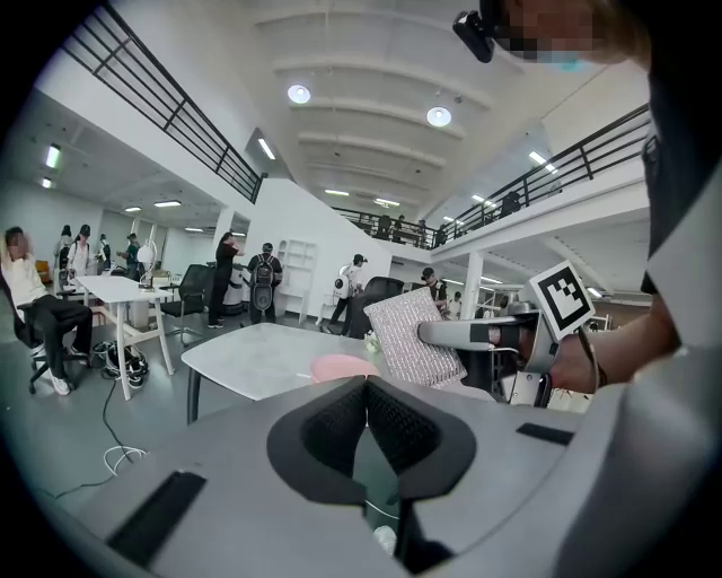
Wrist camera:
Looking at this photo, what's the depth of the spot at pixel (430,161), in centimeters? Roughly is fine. 433 cm
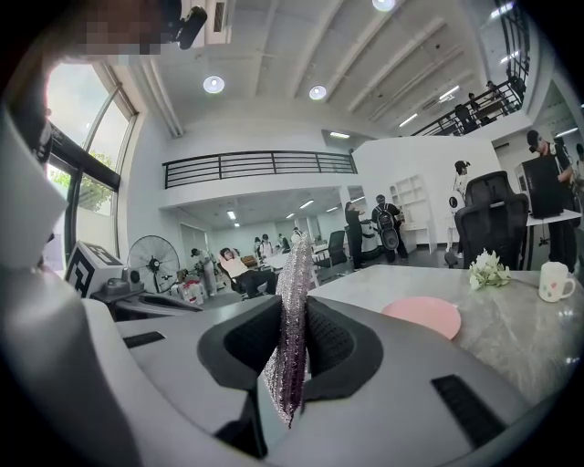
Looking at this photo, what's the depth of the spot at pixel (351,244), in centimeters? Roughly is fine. 322 cm
